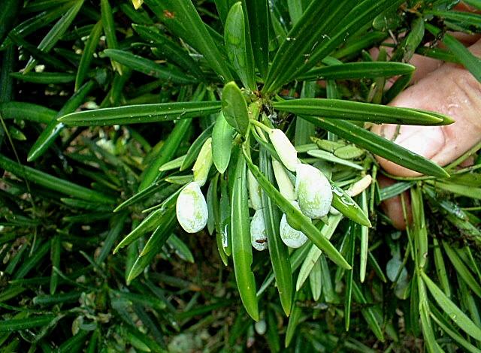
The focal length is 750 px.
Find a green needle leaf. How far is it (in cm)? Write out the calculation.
Location: (358, 112)
Opposite edges: (273, 104), (449, 122)
Size in the image = √((449 − 273)² + (122 − 104)²) = 177 px
Physical size ≈ 4.7 cm
Distance = focal length × physical size / size in the image = 750 × 4.7 / 177 = 19.9 cm
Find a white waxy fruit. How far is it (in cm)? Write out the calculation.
Location: (313, 191)
Opposite edges: (304, 164), (320, 218)
Size in the image = √((320 − 304)² + (218 − 164)²) = 56 px
Physical size ≈ 1.4 cm
Distance = focal length × physical size / size in the image = 750 × 1.4 / 56 = 18.8 cm
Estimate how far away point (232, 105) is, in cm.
19.2
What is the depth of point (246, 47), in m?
0.214
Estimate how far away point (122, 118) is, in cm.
21.0
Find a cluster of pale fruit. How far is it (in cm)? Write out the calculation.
Location: (297, 193)
Opposite edges: (177, 199), (331, 188)
Size in the image = √((331 − 177)² + (199 − 188)²) = 154 px
Physical size ≈ 4.1 cm
Distance = focal length × physical size / size in the image = 750 × 4.1 / 154 = 20.0 cm
